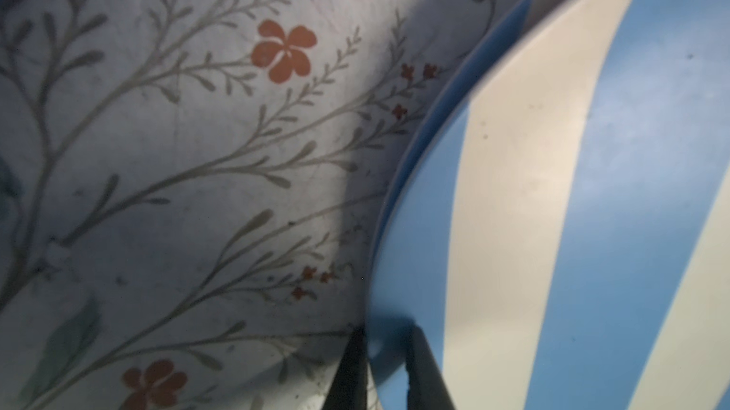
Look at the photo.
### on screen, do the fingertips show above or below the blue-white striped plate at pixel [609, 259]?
Below.

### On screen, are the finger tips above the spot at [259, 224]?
No.

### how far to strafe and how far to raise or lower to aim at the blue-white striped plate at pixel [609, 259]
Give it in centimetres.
6.1 centimetres right, then 2.7 centimetres up.

